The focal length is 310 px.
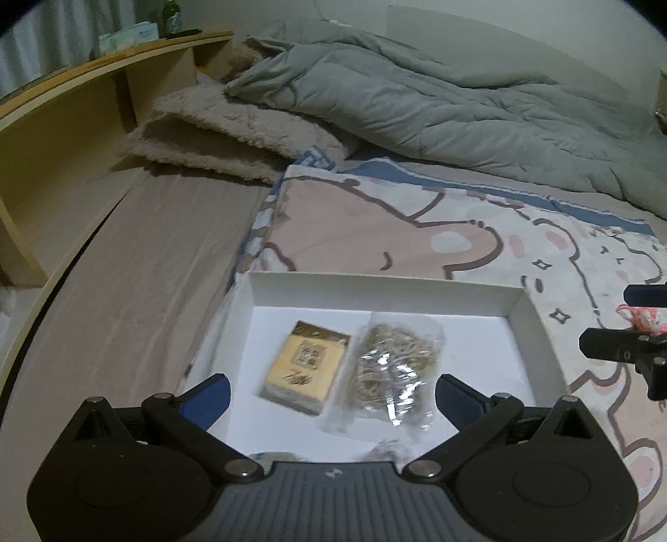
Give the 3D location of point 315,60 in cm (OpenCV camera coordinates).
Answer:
(-3.6, -48.4, 47.8)

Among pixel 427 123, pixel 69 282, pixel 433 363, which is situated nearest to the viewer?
pixel 433 363

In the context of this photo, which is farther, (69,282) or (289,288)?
(69,282)

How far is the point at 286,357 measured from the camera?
0.880ft

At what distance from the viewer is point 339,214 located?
0.447m

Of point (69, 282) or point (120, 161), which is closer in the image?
point (69, 282)

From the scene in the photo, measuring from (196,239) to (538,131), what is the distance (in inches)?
34.04

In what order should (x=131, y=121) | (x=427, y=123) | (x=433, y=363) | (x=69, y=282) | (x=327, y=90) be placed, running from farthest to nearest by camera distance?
(x=131, y=121), (x=427, y=123), (x=327, y=90), (x=69, y=282), (x=433, y=363)

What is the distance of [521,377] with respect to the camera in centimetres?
28.7

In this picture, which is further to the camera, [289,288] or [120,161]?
[120,161]

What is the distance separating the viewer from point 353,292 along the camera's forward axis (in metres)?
0.323

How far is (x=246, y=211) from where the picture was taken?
491 millimetres

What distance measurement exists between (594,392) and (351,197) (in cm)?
44.0

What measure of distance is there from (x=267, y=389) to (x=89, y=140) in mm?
844

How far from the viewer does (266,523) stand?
44mm

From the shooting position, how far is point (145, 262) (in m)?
0.400

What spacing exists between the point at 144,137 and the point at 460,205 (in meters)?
0.657

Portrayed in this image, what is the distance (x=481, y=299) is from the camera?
32.4cm

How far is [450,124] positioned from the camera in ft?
1.916

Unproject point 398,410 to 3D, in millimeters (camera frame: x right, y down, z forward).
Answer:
(56, 92, 255)

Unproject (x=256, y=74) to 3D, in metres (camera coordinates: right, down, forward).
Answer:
(-0.138, -0.412, 0.434)

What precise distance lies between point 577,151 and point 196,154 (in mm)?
951

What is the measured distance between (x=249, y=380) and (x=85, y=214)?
1.624 feet
